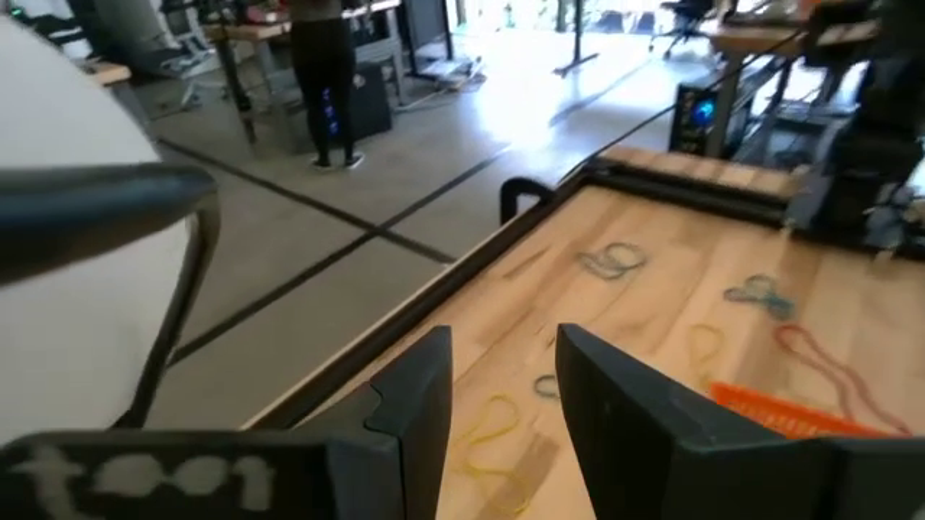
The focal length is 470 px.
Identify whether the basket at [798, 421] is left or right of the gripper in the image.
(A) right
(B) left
A

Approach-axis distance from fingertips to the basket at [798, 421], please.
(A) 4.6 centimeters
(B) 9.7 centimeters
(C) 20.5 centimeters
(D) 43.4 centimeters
C

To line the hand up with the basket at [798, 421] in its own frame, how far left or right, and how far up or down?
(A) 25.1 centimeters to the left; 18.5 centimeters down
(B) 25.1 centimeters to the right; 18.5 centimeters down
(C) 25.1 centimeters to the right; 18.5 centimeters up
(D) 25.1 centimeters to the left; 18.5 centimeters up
B

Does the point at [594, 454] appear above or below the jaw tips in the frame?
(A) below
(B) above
A

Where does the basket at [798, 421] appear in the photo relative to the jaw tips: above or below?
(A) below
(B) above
A

